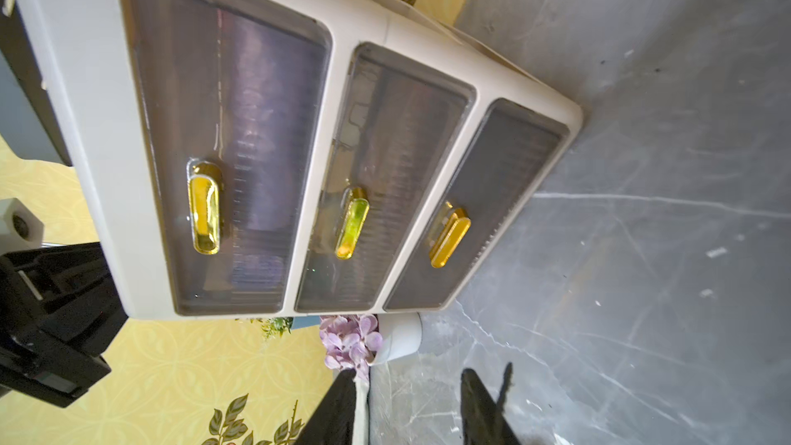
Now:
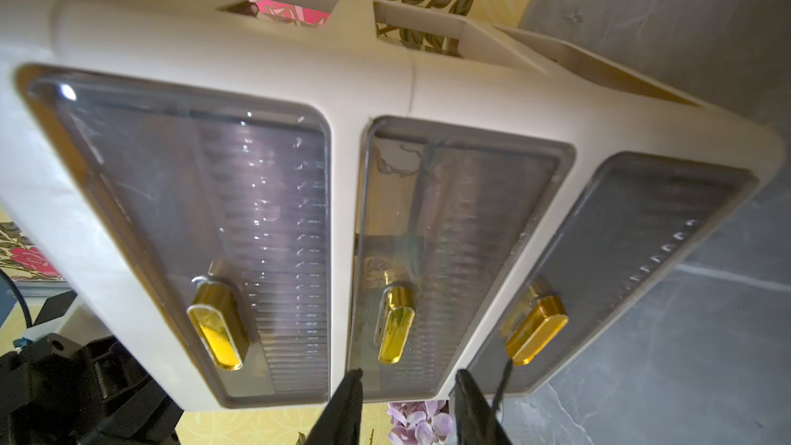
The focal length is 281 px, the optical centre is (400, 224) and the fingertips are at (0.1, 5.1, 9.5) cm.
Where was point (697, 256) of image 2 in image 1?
[544, 187]
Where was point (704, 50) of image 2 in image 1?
[555, 60]
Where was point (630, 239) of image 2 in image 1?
[507, 166]
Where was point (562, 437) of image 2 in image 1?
[463, 335]
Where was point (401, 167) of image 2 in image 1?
[372, 85]
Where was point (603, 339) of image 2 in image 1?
[492, 254]
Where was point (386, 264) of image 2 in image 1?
[347, 173]
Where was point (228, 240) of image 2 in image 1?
[228, 127]
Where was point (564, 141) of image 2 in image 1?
[470, 83]
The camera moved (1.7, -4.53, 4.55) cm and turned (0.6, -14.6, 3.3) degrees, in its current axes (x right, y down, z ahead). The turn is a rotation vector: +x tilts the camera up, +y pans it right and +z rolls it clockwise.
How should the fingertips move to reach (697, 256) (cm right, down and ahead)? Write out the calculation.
In image 1: (544, 187)
Lens distortion: small
With the camera's turn undone = (544, 187) rotated by (-0.6, 14.6, -3.3) degrees = (647, 171)
Parallax in y = 171 - 256 = -85 px
Pixels from centre = 171 - 224 = -53 px
Depth = (focal length * move down - pixels from centre * move ahead) / parallax = (281 * (-4.53) - (-53) * 4.55) / (-85) = (-1272.93 - (-241.15)) / (-85) = -1031.78 / (-85) = 12.1 cm
Right of the camera = (x - centre x) * depth / focal length = (697 - 400) * 12.1 / 281 = 12.8 cm
Down from the camera = (y - centre y) * depth / focal length = (256 - 224) * 12.1 / 281 = 1.4 cm
Offset = (right, down, depth) - fingertips = (12.8, 1.4, 12.1) - (0.1, 5.1, 9.5) = (12.7, -3.7, 2.6) cm
If I closed now, would that point be between the fingertips? no
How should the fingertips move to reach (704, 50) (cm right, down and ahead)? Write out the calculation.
In image 1: (555, 60)
Lens distortion: small
With the camera's turn undone = (555, 60) rotated by (-0.6, 14.6, -3.3) degrees = (652, 19)
Parallax in x = 652 - 704 = -52 px
Pixels from centre = 652 - 400 = 252 px
Depth = (focal length * move right - pixels from centre * move ahead) / parallax = (281 * 1.7 - 252 * 4.55) / (-52) = (477.7 - 1146.6) / (-52) = -668.9 / (-52) = 12.9 cm
Right of the camera: about 14.0 cm
Down from the camera: about -7.5 cm
Offset = (right, down, depth) - fingertips = (14.0, -7.5, 12.9) - (0.1, 5.1, 9.5) = (13.9, -12.6, 3.4) cm
If I closed now, would that point be between the fingertips? no
